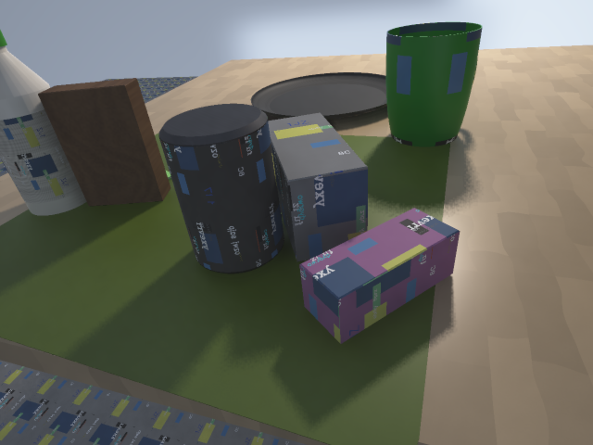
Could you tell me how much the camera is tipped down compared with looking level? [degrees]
33°
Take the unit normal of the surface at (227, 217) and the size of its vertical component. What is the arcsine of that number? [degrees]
0°
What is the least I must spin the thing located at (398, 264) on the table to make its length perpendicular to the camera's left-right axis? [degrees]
61°
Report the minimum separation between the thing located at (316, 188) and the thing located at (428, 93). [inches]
4.5in
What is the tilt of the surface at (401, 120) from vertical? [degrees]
8°
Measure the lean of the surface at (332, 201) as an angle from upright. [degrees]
0°
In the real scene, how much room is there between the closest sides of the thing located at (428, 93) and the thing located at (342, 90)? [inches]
1.6in
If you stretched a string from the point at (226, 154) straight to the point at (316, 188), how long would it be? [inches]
2.6in
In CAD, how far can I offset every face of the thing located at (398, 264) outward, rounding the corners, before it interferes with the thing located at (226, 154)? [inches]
2.1in
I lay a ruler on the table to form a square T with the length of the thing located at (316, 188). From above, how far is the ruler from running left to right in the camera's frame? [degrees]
8°
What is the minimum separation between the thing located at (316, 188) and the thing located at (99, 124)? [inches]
4.5in
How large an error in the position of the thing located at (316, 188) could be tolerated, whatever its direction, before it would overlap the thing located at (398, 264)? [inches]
0.9in
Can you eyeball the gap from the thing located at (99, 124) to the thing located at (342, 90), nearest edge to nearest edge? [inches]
8.1in
